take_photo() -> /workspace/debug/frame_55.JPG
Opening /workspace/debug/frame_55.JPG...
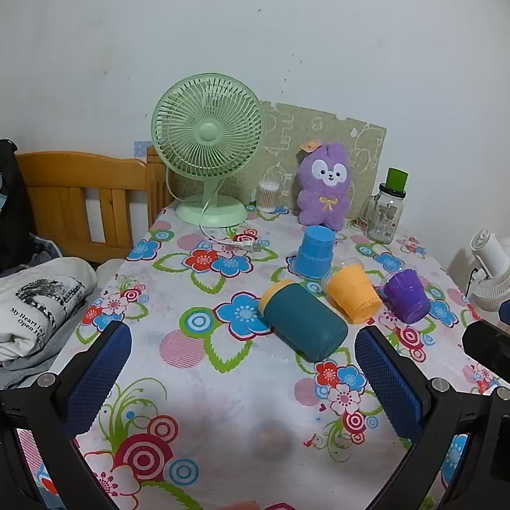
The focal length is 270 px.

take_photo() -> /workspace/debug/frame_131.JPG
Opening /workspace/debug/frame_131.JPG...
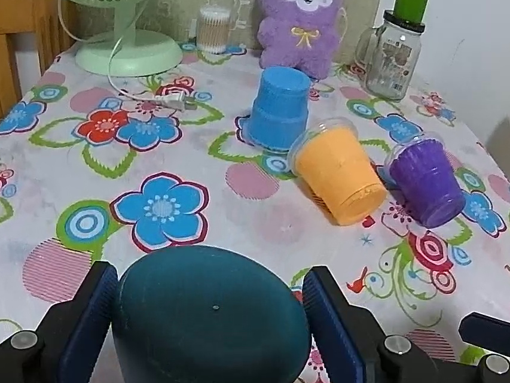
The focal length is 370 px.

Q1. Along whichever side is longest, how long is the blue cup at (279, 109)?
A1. It's about 3.7 in long.

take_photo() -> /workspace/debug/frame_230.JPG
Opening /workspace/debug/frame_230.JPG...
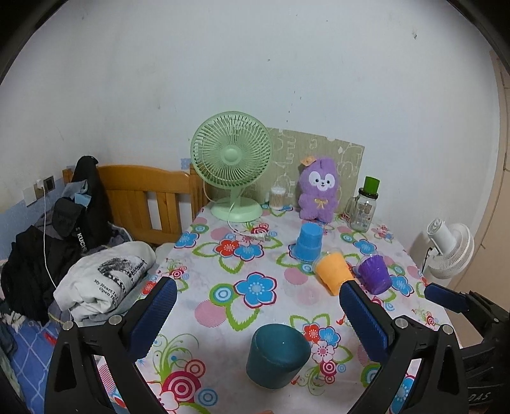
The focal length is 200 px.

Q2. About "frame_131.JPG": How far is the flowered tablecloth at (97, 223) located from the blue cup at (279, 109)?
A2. Best guess: 8.3 in.

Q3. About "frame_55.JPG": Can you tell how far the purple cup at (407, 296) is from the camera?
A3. Estimated at 14.2 in.

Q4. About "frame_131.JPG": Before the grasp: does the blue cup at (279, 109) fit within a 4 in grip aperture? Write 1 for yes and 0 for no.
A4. 1

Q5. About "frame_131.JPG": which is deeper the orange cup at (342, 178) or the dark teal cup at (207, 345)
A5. The orange cup, I'd say.

